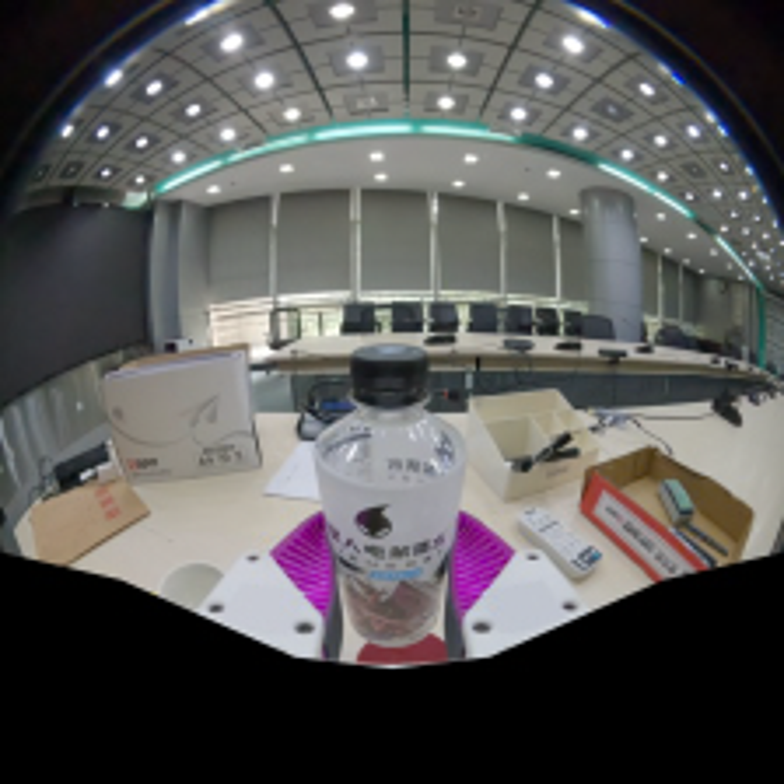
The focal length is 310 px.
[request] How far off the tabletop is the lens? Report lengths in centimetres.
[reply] It's 29.7 cm up.
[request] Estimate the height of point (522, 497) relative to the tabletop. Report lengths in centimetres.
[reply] Its height is 0.0 cm.
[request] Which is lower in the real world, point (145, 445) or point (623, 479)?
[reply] Point (623, 479) is lower.
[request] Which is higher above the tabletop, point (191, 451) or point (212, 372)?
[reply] It's point (212, 372).
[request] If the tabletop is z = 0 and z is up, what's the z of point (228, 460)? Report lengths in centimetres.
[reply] Its height is 3.0 cm.
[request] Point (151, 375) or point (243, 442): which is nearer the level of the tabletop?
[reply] It's point (243, 442).
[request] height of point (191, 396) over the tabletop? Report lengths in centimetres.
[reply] Its height is 16.4 cm.
